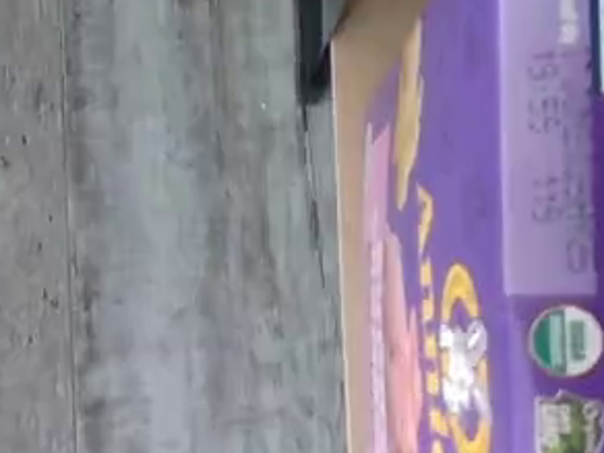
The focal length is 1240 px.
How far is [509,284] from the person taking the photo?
0.176m

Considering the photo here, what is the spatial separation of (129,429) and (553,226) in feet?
0.939

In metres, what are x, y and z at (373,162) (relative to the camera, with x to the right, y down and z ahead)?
(0.018, -0.017, 0.323)

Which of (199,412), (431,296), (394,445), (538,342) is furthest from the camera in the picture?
(199,412)

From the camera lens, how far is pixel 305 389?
0.444m

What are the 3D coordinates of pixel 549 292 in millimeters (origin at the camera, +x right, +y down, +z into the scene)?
(34, 9, 175)

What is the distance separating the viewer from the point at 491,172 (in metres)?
0.184

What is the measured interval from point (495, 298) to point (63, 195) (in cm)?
28.5

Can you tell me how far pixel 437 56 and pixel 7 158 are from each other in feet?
0.825

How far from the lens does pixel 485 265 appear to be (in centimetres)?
18.7

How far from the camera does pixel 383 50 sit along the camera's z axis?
1.247 ft

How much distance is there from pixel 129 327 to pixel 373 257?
15.0 cm

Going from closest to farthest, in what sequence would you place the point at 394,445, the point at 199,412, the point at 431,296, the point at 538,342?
1. the point at 538,342
2. the point at 431,296
3. the point at 394,445
4. the point at 199,412

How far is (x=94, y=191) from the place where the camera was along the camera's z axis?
0.443m

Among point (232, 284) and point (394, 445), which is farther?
point (232, 284)

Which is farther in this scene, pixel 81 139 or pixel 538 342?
pixel 81 139

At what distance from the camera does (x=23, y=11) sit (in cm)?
44.7

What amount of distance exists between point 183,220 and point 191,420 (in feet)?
0.234

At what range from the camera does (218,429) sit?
439 millimetres

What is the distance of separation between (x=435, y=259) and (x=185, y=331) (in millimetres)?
227

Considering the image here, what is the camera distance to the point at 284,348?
1.458ft

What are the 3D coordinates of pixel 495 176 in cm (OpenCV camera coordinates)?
(2.8, -0.7, 18.1)
